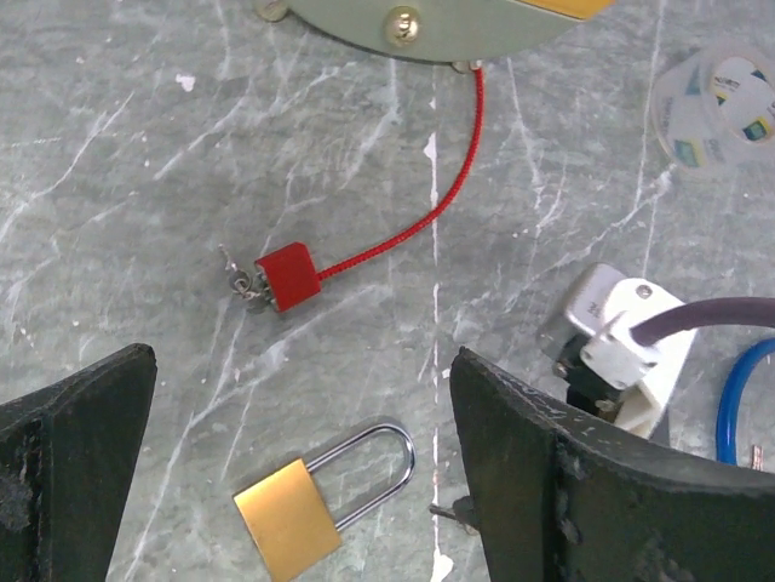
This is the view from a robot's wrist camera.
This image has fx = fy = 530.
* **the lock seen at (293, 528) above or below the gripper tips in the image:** below
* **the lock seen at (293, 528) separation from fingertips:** 19 centimetres
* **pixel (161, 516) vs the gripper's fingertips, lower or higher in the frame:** lower
